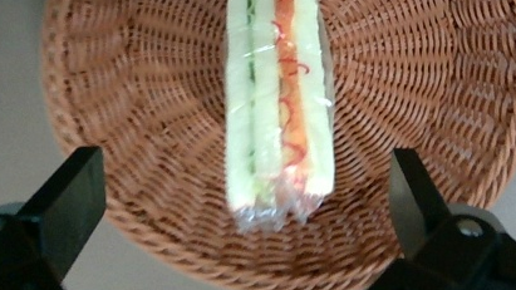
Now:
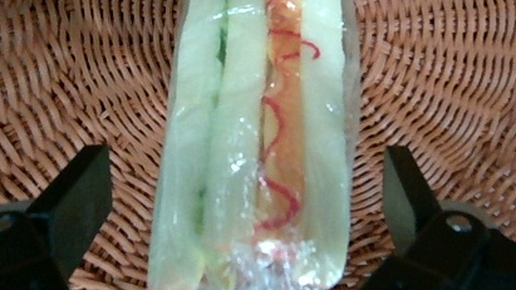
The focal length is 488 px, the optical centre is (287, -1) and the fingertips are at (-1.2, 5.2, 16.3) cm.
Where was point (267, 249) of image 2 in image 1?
[290, 178]
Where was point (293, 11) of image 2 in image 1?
[291, 47]
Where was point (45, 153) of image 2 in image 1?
[130, 159]
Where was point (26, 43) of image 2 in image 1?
[111, 83]
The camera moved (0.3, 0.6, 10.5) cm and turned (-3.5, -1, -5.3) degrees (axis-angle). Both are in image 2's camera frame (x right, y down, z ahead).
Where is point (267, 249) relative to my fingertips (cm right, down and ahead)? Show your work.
Match in image 1: (290, 178)
Lens distortion: small
With the camera's turn undone = (290, 178) rotated by (3.5, 1, 5.3) degrees = (284, 145)
Shift in y = 145 − 249 = -104 px
Pixels from centre = 145 − (-1) = 146 px
Depth = (focal length × move down − pixels from centre × move ahead) / shift = (488 × 0.6 − 146 × 10.5) / (-104) = (292.8 − 1533) / (-104) = -1240.2 / (-104) = 11.9 cm
Right of the camera = (x − centre x) × depth / focal length = (267 − 287) × 11.9 / 488 = -0.5 cm
Down from the camera = (y − centre y) × depth / focal length = (249 − (-1)) × 11.9 / 488 = 6.1 cm
Offset = (right, down, depth) − fingertips = (-0.5, 6.1, 11.9) − (-1.2, 5.2, 16.3) = (0.7, 0.9, -4.4) cm
Between the fingers? maybe
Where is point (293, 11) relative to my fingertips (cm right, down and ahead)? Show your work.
Match in image 1: (291, 47)
Lens distortion: small
With the camera's turn undone = (291, 47) rotated by (3.5, 1, 5.3) degrees = (296, 18)
Shift in y = 18 − 11 = 7 px, too small to triangulate
Depth ≈ 14.6 cm
Right of the camera = (x − centre x) × depth / focal length = (293 − 287) × 14.6 / 488 = 0.2 cm
Down from the camera = (y − centre y) × depth / focal length = (11 − (-1)) × 14.6 / 488 = 0.4 cm
Offset = (right, down, depth) − fingertips = (0.2, 0.4, 14.6) − (-1.2, 5.2, 16.3) = (1.4, -4.8, -1.7) cm
Between the fingers? no
